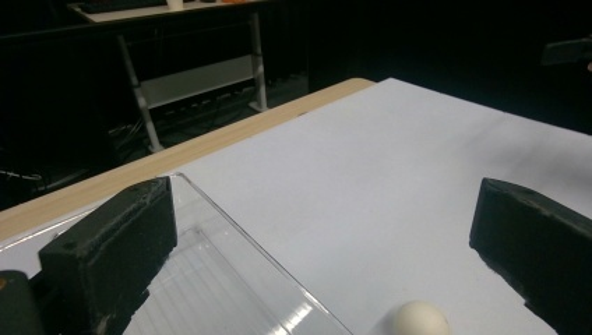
Comparing the ball @ (418,318) with the spot at (106,63), the object at greater depth is the spot at (106,63).
The camera sees the box wall @ (245,257) at a depth of 32 cm.
The range from the camera to the spot at (190,17) is 106 cm.
The spot at (208,85) sits 184 cm from the camera.
The real-world distance between the ball @ (418,318) and the box wall @ (245,257) is approximately 17 cm.
Along the optical axis, the spot at (422,189) is offset behind the spot at (124,265) by 34 cm.
Measured from the camera, the spot at (391,190) is 40 cm away.
